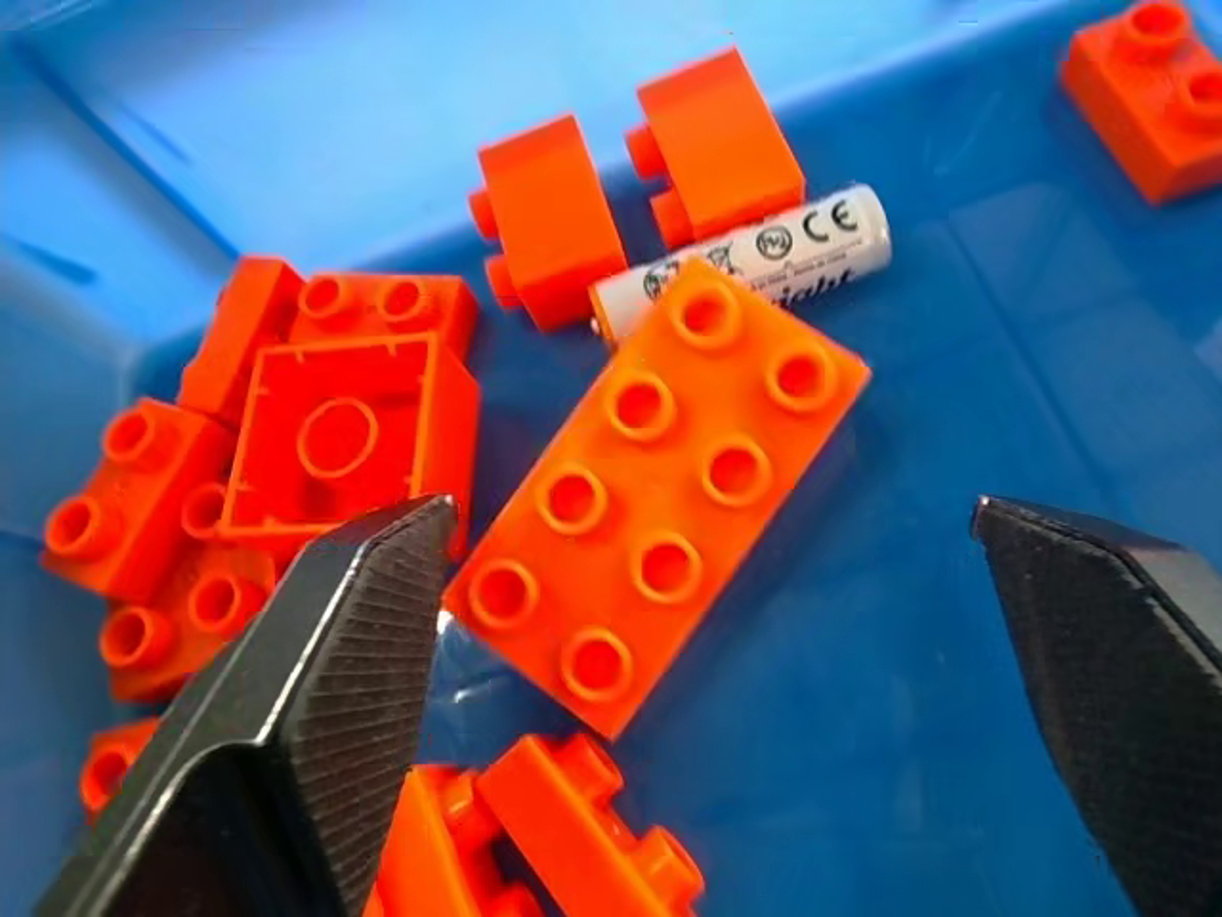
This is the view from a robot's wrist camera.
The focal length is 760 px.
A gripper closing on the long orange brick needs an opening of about 1.2in.
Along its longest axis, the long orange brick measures 2.4in.
